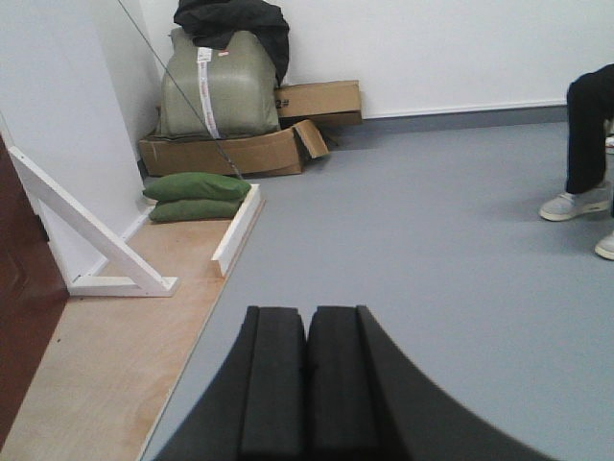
camera range to the spot at (273, 172) (metres) = 2.56
camera range to the spot at (239, 76) (metres) = 2.40
camera range to the spot at (467, 167) (metres) = 2.37
camera range to the spot at (585, 386) (metres) = 1.17
